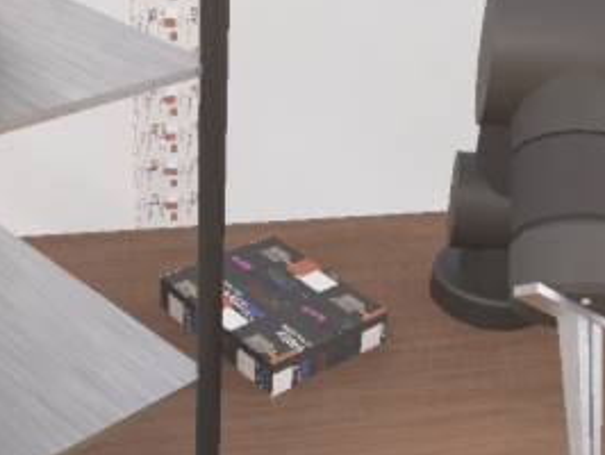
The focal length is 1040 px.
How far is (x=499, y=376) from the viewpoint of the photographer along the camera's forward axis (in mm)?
966

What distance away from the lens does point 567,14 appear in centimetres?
60.8

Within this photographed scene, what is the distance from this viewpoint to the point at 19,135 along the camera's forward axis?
288.4 centimetres

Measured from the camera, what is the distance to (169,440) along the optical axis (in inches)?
34.16

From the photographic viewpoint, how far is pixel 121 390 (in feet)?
1.983

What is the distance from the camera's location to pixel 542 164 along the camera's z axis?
595mm
